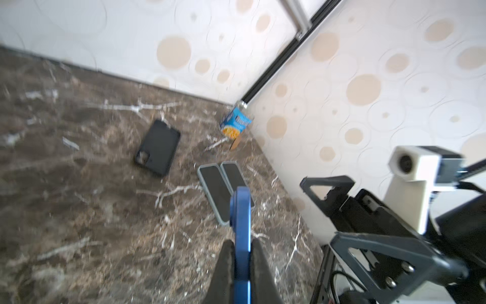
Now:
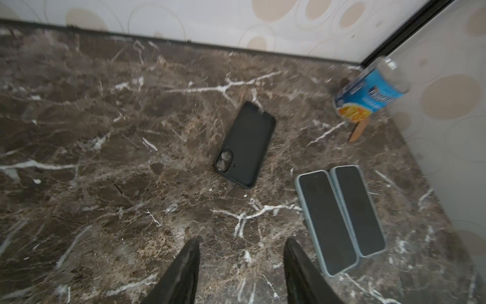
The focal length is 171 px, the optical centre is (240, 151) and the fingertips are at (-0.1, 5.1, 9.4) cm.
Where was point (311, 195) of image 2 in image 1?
[208, 179]
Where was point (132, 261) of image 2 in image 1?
[63, 231]
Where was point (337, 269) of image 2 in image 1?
[227, 220]
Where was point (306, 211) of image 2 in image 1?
[206, 188]
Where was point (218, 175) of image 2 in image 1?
[138, 167]
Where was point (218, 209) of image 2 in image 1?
[140, 190]
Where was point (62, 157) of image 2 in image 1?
out of view
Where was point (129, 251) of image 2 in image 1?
[59, 223]
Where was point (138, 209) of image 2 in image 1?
[65, 192]
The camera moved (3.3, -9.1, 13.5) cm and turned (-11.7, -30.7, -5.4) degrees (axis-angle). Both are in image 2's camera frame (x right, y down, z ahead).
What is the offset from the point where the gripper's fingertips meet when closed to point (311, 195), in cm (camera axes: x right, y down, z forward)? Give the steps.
Match in image 1: (208, 179)
Lens distortion: small
With the camera's turn undone = (208, 179) rotated by (11.7, 30.7, 5.4) degrees = (302, 145)
Shift in y = 145 - 195 = -50 px
Pixels from centre = 145 - 151 = -6 px
Depth = (focal length * move down - pixels from centre * move ahead) / shift = (171 * (-9.1) - (-6) * 13.5) / (-50) = (-1556.1 - (-81)) / (-50) = -1475.1 / (-50) = 29.5 cm
Right of the camera ≈ 12.3 cm
Down from the camera ≈ 7.1 cm
From the fingertips = (right, down, depth) - fingertips = (12.3, 7.1, 29.5) - (-0.1, 5.1, 9.4) = (12.4, 2.0, 20.1) cm
If I closed now, would that point be between the fingertips? no
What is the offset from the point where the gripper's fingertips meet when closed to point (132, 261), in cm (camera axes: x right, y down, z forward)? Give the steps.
Match in image 1: (63, 231)
Lens distortion: small
With the camera's turn undone = (63, 231) rotated by (11.7, 30.7, 5.4) degrees = (195, 168)
Shift in y = 168 - 261 = -93 px
Pixels from centre = 168 - 151 = 17 px
Depth = (focal length * move down - pixels from centre * move ahead) / shift = (171 * (-9.1) - 17 * 13.5) / (-93) = (-1556.1 - 229.5) / (-93) = -1785.6 / (-93) = 19.2 cm
Right of the camera ≈ -12.2 cm
Down from the camera ≈ 11.6 cm
From the fingertips = (right, down, depth) - fingertips = (-12.2, 11.6, 19.2) - (-0.1, 5.1, 9.4) = (-12.1, 6.5, 9.8) cm
If I closed now, would that point be between the fingertips? no
